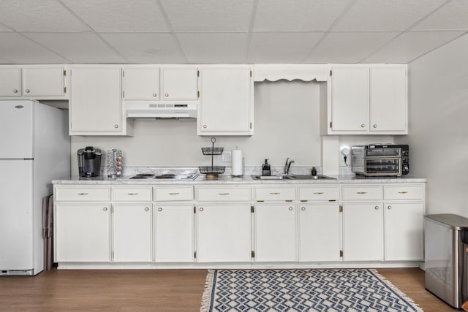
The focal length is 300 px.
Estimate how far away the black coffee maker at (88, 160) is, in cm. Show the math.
Endpoints: (89, 146), (89, 177)
Real span ≈ 37.5 cm
Apparent span = 177 − 146 = 31 px
Depth = focal length × real span ÷ apparent span = 300 × 37.5 ÷ 31 = 362.9 cm
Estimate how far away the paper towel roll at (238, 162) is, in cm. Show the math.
Endpoints: (237, 149), (237, 176)
Real span ≈ 33.1 cm
Apparent span = 176 − 149 = 27 px
Depth = focal length × real span ÷ apparent span = 300 × 33.1 ÷ 27 = 367.8 cm
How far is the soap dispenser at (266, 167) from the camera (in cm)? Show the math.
Endpoints: (266, 158), (266, 176)
Real span ≈ 21.6 cm
Apparent span = 176 − 158 = 18 px
Depth = focal length × real span ÷ apparent span = 300 × 21.6 ÷ 18 = 360.0 cm
